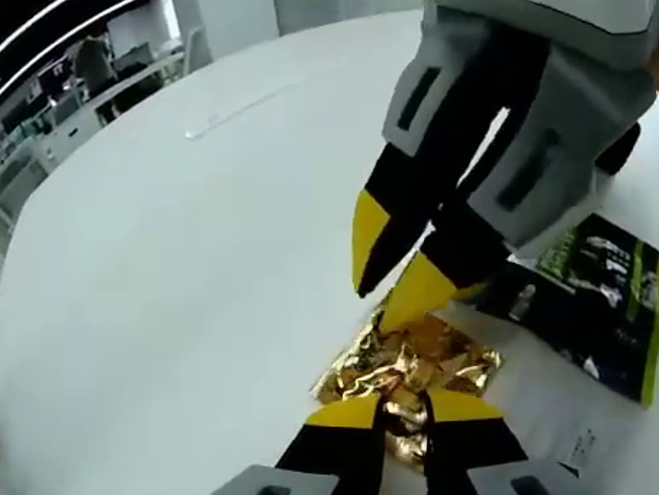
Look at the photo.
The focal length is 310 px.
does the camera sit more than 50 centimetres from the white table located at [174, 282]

no

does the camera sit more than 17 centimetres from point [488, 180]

no

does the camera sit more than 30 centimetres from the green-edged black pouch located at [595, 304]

no

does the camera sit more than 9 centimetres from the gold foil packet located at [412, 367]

yes

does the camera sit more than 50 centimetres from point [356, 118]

no

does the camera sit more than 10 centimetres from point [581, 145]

no

